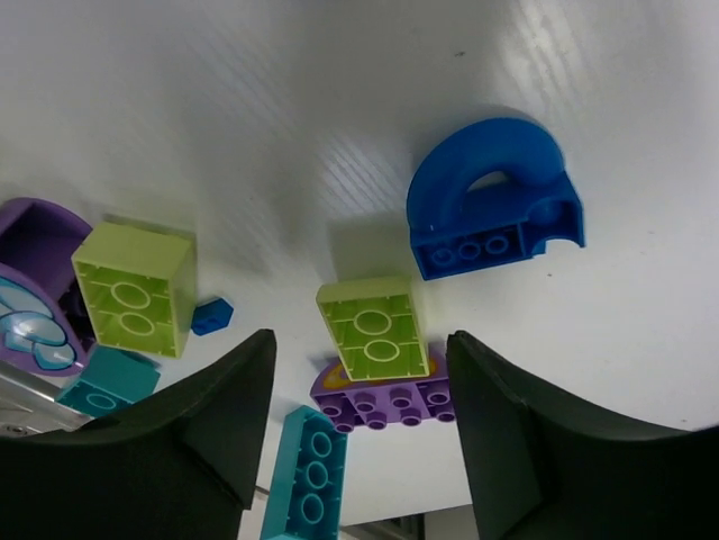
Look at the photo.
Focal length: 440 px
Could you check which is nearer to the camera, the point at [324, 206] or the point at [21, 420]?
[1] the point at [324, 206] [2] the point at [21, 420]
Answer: [1]
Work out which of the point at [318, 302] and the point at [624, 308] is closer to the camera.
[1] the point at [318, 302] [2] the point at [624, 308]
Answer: [1]
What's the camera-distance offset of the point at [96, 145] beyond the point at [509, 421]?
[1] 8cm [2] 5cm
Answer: [2]
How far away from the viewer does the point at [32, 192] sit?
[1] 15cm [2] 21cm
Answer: [1]
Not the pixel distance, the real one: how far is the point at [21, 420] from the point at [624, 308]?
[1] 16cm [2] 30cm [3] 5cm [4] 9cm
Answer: [2]
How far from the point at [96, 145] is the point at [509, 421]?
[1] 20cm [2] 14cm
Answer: [2]
